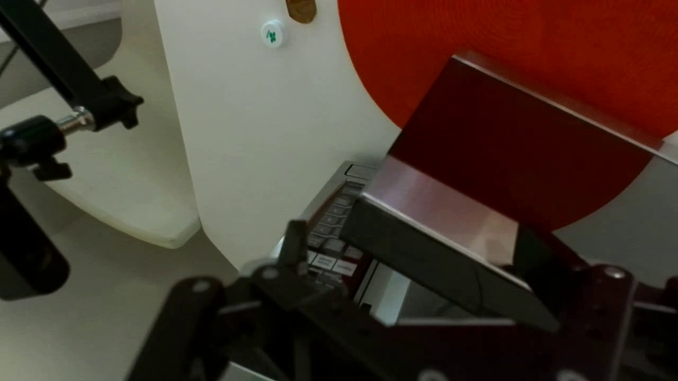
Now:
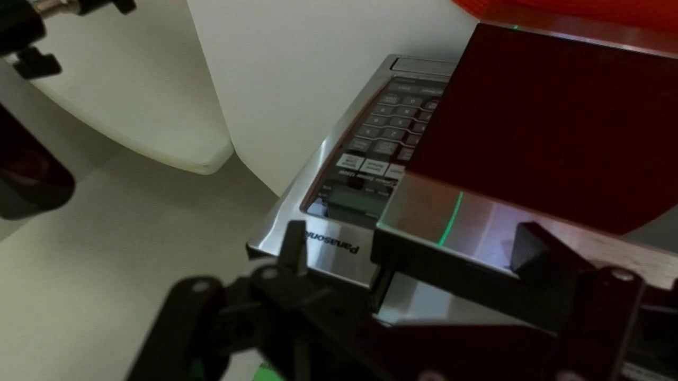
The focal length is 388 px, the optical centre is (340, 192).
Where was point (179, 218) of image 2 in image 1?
[137, 290]
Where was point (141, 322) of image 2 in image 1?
out of view
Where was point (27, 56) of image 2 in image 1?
[45, 164]
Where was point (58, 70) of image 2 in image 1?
[69, 174]
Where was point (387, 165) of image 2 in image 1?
[335, 260]
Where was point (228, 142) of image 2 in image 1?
[196, 218]
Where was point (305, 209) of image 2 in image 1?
hidden
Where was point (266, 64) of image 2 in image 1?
[240, 156]
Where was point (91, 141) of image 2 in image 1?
[56, 207]
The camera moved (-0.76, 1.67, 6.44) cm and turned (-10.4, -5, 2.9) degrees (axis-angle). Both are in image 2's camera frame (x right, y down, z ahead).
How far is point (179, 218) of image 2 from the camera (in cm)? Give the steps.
In image 1: (137, 290)
Lens distortion: small
With the camera's turn undone = (137, 290) rotated by (10.4, 5, -2.9) degrees = (187, 224)
Shift in x = 187 - 179 = 8 px, too small to triangulate
Depth by eye ≈ 94.3 cm
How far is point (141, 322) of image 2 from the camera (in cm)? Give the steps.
In image 1: out of view, so can't triangulate
Depth by eye ≈ 79.1 cm
